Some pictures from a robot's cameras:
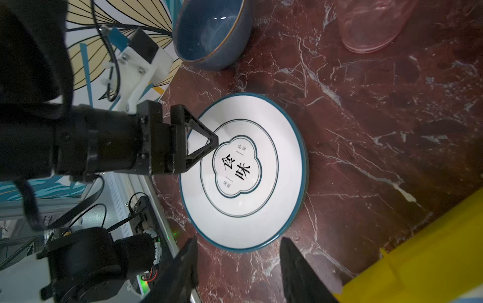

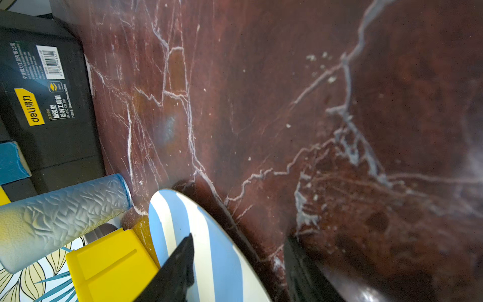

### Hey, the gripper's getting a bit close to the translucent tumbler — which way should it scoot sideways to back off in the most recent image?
right

